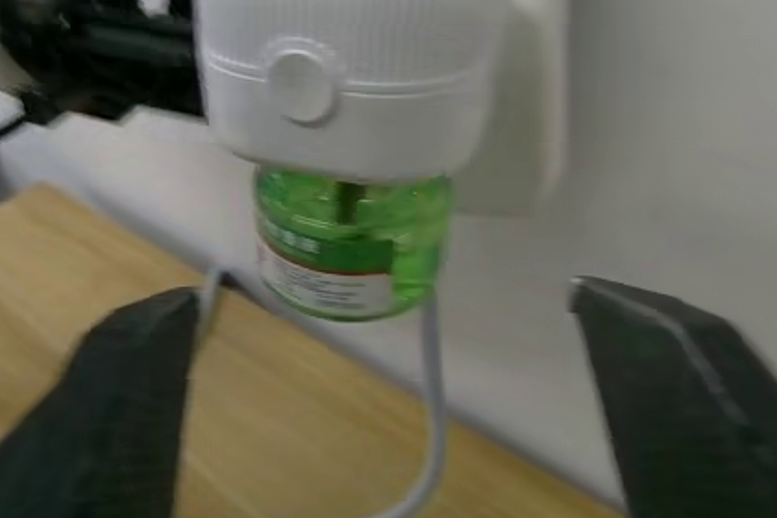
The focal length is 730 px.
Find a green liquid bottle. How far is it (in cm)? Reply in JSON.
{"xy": [350, 250], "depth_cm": 15.5}
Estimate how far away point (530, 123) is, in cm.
20.8
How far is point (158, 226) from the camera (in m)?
0.560
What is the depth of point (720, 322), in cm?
8.0
